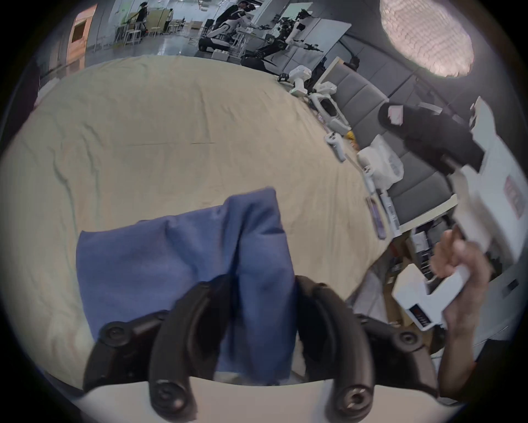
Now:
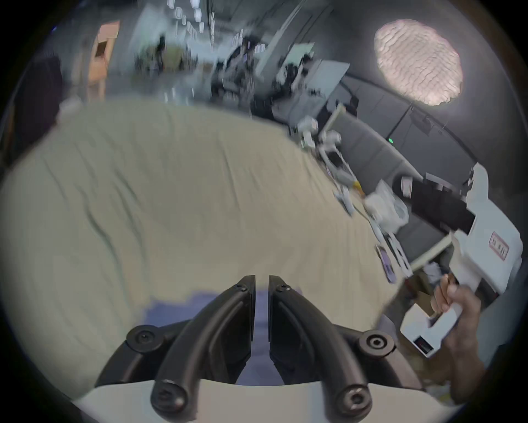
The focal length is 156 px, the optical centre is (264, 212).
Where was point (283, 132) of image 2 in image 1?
[273, 77]
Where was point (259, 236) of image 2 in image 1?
[230, 168]
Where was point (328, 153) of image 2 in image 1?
[321, 99]
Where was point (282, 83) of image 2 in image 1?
[276, 36]
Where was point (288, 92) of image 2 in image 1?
[282, 46]
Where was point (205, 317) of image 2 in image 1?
on the gripper
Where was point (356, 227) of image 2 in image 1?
[347, 175]
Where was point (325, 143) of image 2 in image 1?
[318, 92]
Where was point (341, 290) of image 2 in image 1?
[327, 236]
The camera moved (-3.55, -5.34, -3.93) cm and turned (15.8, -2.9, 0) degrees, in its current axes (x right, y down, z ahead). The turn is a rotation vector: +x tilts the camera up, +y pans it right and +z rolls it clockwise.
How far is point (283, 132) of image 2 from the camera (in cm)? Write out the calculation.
In image 1: (273, 77)
Lens distortion: too large to triangulate
Depth by eye ~ 97.0 cm
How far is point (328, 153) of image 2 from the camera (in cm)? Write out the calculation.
In image 1: (321, 99)
Lens distortion: too large to triangulate
Depth by eye ~ 82.6 cm
